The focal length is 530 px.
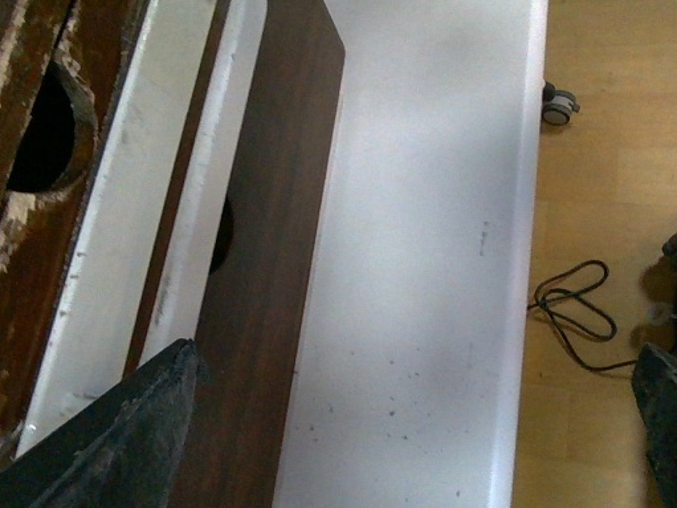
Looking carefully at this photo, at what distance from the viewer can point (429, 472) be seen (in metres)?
0.27

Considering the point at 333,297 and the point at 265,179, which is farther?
the point at 333,297

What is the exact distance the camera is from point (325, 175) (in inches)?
13.33

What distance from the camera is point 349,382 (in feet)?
0.97

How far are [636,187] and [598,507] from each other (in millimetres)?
575

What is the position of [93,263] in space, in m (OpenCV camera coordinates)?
(-0.072, 0.003, 0.159)

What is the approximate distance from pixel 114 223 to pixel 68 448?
107mm

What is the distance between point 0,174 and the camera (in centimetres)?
13.7

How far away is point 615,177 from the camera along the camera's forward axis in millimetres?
988

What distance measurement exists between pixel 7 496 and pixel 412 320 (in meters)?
0.25

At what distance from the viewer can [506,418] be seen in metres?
0.27

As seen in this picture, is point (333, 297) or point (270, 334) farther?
point (333, 297)

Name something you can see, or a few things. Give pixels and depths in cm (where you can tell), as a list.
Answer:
- black cable [542,300]
- wooden floor [651,137]: 98.6 cm
- handle [135,203]: 17.4 cm
- caster wheel [558,102]: 99.8 cm

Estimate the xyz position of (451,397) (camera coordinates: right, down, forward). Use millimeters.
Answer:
(60, 76, 276)

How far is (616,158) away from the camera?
1.00 metres

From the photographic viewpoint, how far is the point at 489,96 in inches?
12.70

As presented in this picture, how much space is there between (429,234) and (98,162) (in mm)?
193

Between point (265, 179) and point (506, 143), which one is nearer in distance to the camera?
point (265, 179)
